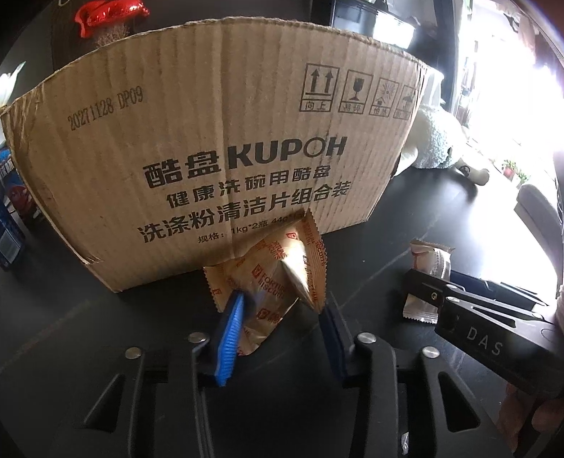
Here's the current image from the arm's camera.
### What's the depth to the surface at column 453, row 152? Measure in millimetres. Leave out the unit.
285

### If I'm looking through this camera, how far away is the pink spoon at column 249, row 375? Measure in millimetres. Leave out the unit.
Not found

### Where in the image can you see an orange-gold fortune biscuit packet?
column 277, row 279

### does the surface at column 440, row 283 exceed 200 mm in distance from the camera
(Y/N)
N

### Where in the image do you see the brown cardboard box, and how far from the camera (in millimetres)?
column 226, row 147, 90 mm

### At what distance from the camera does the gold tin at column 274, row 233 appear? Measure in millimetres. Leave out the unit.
Not in view

